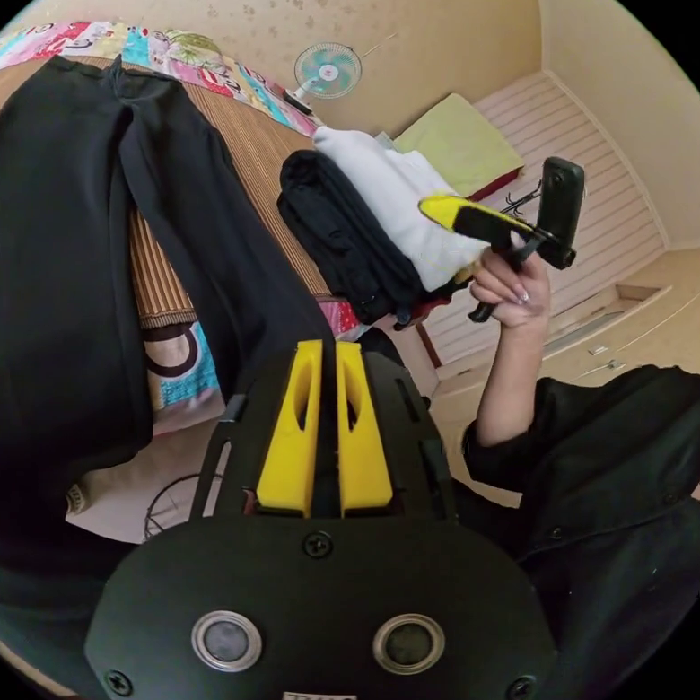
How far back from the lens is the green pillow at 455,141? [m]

1.814

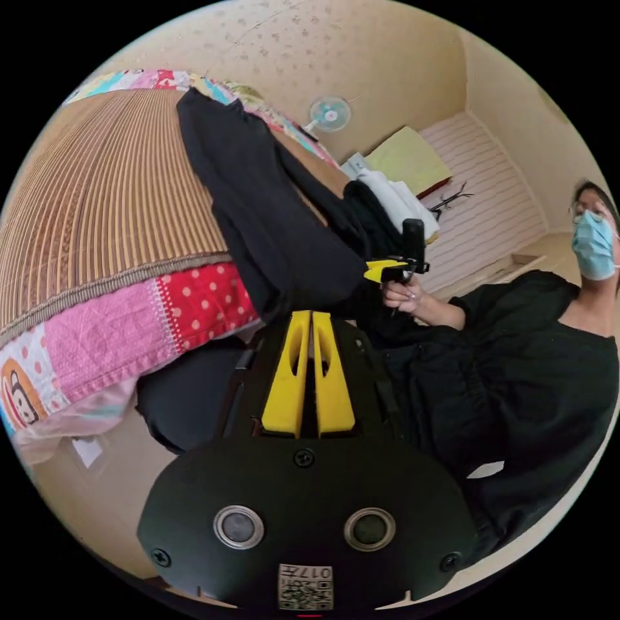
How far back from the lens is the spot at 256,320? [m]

0.276

